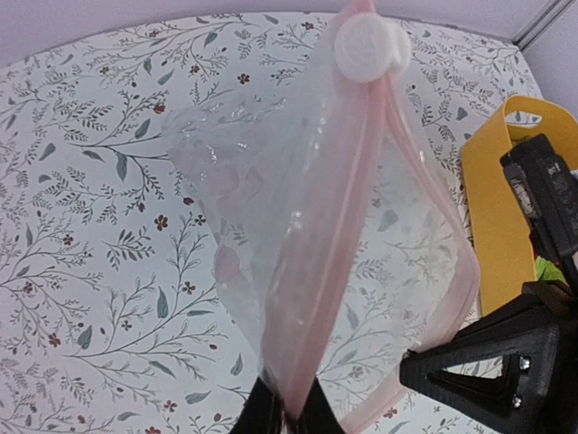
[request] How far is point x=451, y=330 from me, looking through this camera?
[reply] 0.132m
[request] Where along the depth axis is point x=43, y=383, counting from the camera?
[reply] 0.263m
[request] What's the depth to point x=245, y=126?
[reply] 0.362m
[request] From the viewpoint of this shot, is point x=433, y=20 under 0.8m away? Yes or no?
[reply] yes
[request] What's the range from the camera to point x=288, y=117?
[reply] 0.371m
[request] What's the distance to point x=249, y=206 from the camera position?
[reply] 0.340m
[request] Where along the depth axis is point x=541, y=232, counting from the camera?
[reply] 0.107m
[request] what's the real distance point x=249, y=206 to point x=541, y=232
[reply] 0.281m
